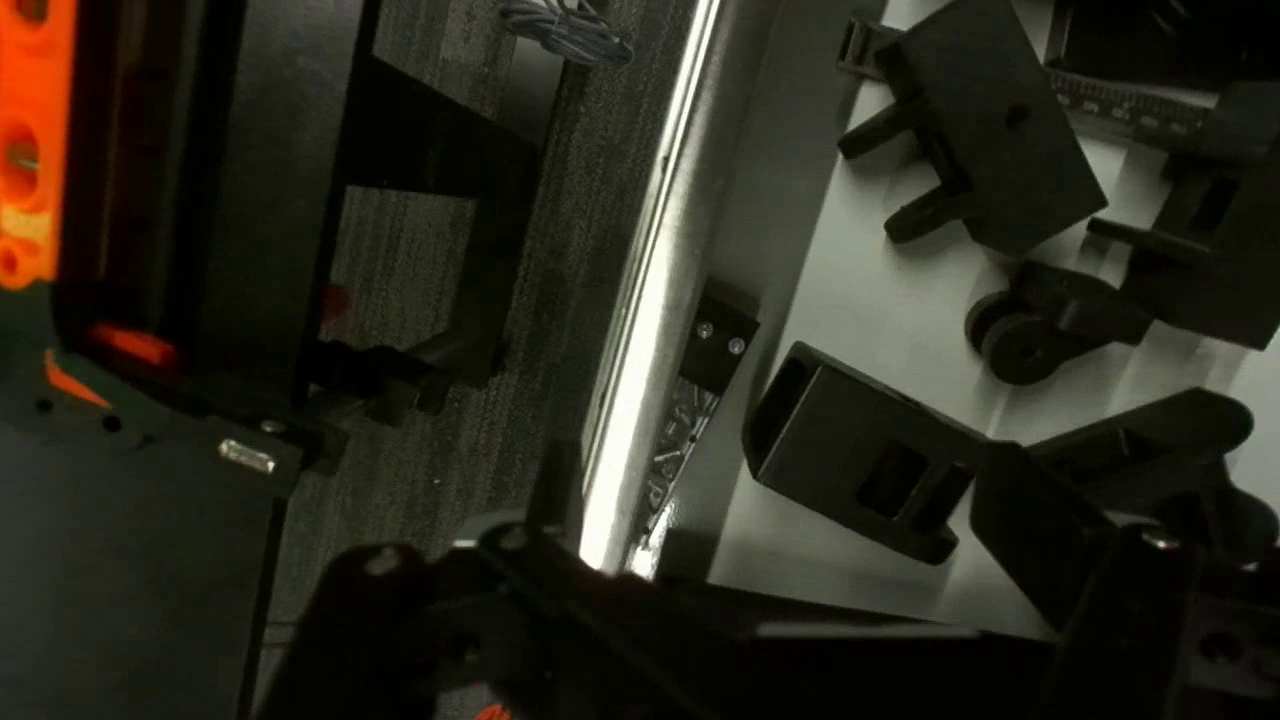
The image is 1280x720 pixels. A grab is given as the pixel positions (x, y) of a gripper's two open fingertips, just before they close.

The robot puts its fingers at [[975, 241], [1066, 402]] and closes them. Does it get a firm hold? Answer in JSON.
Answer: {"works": false, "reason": "blocked"}

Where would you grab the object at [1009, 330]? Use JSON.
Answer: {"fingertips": [[987, 400], [1066, 239]]}

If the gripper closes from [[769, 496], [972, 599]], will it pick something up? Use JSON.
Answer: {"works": false, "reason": "slips"}

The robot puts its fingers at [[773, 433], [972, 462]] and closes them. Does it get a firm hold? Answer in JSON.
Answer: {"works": false, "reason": "finger_hits_object"}

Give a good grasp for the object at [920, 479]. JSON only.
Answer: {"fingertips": [[815, 518], [912, 359]]}

